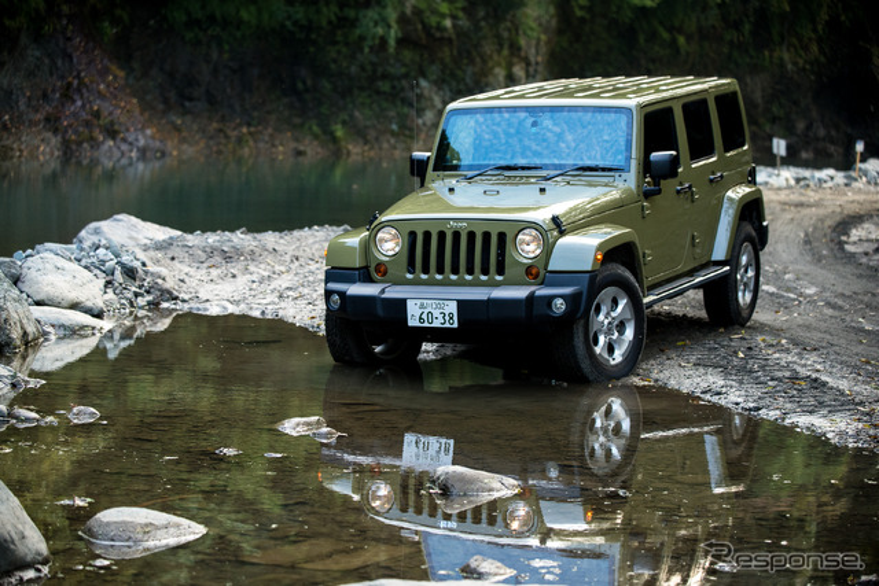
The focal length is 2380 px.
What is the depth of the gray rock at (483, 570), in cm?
941.2
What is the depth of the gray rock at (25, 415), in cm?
1403.7
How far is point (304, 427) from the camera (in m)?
13.944
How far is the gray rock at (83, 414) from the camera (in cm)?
1423.7
